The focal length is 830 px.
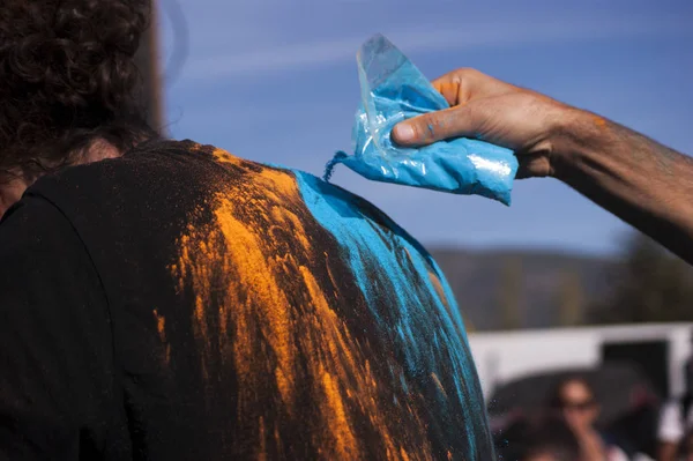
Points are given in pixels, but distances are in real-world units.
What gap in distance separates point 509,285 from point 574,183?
31827 mm

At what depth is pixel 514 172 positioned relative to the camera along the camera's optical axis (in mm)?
1726

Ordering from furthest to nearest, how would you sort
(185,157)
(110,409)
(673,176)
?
(673,176) > (185,157) > (110,409)

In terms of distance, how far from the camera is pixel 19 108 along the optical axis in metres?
1.57

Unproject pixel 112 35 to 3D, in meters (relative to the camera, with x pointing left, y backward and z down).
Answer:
(0.46, -1.65, -0.38)

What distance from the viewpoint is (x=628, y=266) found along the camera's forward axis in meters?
28.8

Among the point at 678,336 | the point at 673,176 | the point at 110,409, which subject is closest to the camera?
the point at 110,409

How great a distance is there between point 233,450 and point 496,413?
1.02 meters

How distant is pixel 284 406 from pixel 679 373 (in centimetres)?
1477

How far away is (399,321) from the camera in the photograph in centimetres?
145

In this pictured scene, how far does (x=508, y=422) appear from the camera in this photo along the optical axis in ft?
23.0

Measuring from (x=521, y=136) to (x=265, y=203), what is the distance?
2.27ft

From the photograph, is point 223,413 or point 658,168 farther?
point 658,168

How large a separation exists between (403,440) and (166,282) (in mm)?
447

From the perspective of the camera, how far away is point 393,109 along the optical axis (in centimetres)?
175

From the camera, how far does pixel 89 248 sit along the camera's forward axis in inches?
46.7

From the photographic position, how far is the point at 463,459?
4.78 ft

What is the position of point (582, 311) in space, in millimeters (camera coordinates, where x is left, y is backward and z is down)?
(-9284, -32812, 3178)

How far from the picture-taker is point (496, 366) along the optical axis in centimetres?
1353

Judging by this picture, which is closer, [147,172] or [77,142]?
[147,172]

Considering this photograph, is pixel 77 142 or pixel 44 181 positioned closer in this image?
pixel 44 181

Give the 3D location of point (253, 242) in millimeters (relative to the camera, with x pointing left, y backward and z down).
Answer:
(145, -1302, 18)

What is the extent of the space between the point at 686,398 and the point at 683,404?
97 mm
